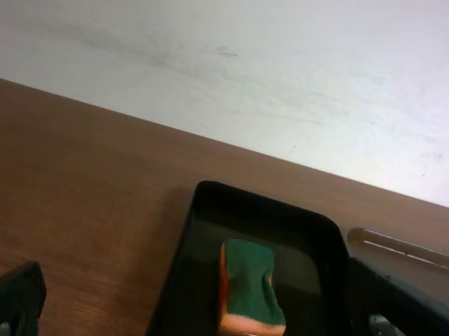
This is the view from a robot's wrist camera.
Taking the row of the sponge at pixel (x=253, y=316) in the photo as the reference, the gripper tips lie above it.
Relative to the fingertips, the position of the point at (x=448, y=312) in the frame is lower.
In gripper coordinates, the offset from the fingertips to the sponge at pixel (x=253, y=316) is 0.048 m to the right, 0.155 m down and 0.105 m forward.
